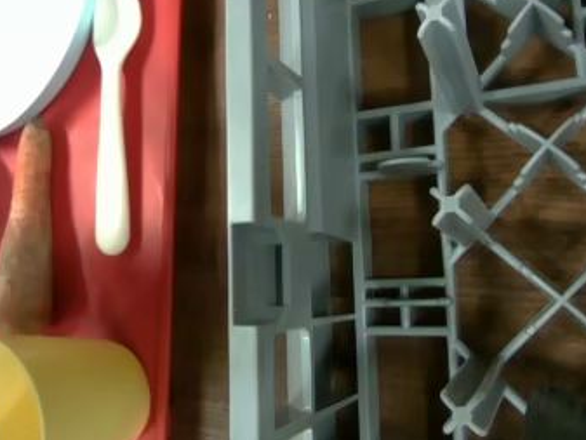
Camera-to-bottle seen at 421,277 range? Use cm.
not in the image
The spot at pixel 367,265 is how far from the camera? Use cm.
24.0
